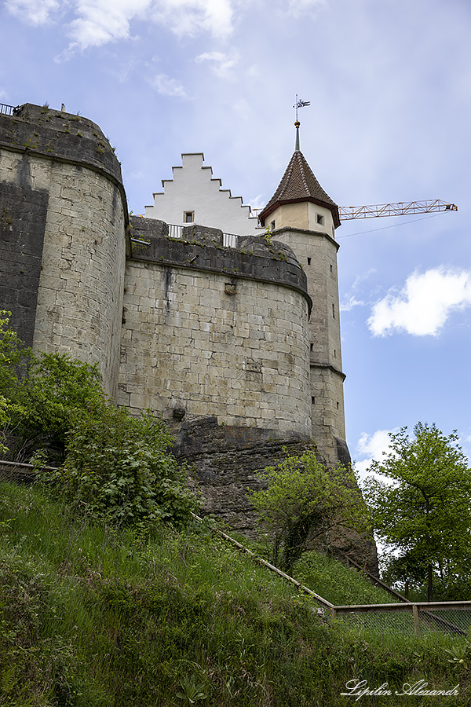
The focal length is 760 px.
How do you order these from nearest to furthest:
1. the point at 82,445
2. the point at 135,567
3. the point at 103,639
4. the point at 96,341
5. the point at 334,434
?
the point at 103,639
the point at 135,567
the point at 82,445
the point at 96,341
the point at 334,434

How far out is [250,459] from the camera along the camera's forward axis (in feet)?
61.7

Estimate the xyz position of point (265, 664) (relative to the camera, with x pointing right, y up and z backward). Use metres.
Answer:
(0.35, -3.65, -8.85)

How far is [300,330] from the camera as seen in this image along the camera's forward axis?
23891mm

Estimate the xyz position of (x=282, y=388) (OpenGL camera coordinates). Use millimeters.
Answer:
(1410, -1037, -22438)

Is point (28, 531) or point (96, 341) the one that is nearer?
point (28, 531)

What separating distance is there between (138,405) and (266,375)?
13.2ft

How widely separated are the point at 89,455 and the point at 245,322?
10.9 metres

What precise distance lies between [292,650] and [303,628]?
42 cm

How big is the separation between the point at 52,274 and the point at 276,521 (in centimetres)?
766

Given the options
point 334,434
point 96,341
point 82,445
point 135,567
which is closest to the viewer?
point 135,567

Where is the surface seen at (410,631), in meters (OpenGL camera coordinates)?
(2.30, -3.65, -9.93)

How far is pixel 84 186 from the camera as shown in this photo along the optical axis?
18.7m

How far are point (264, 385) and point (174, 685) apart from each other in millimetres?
14439

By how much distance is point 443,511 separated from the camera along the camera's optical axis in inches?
784

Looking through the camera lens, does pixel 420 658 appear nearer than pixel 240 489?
Yes

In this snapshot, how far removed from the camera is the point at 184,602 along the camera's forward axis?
30.3ft

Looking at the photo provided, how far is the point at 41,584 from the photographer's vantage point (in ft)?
27.8

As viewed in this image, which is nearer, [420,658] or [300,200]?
[420,658]

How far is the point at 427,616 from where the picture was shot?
9.95m

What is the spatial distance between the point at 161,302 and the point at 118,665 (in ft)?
48.8

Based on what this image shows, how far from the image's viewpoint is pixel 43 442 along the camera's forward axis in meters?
14.5

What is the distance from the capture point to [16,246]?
17.4m
